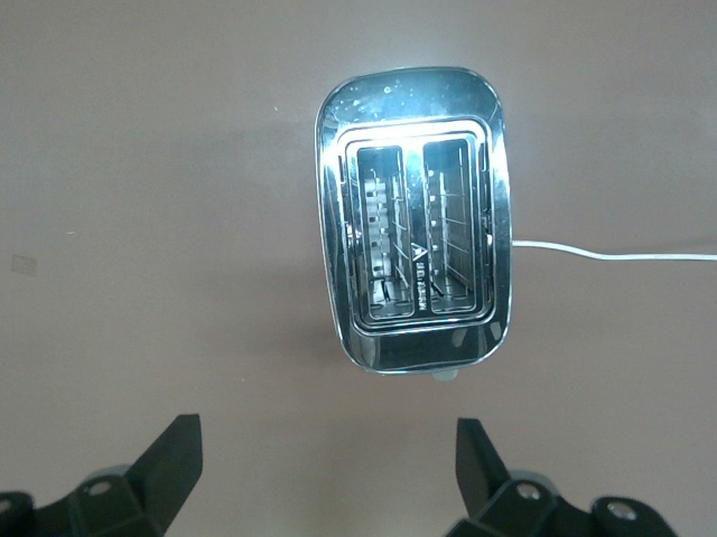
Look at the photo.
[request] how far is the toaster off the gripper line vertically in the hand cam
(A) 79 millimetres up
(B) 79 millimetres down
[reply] (A) 79 millimetres up
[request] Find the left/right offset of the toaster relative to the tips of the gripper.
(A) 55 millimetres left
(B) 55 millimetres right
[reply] (B) 55 millimetres right
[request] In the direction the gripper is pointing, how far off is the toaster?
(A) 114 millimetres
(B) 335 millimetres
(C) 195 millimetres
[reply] (C) 195 millimetres
